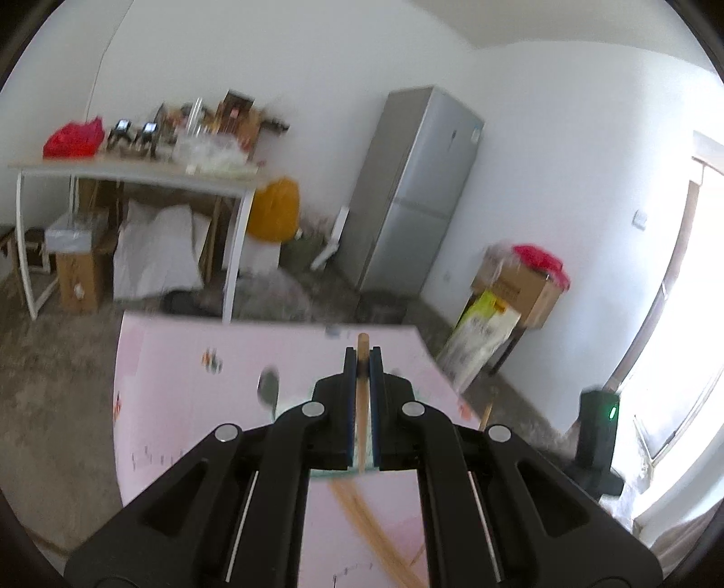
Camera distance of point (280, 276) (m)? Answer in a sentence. The camera is 1.42 metres from point (280, 276).
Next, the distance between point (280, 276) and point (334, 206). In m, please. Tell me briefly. Approximately 1.05 metres.
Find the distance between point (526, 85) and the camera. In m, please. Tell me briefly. 1.50 metres, roughly.
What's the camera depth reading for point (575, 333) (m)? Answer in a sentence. It's about 1.27 metres away.
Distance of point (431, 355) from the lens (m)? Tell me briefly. 1.66 metres.
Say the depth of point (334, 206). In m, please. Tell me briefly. Roughly 2.25 metres from the viewpoint.
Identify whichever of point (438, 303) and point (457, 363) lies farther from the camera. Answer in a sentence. Point (438, 303) is the farther one.
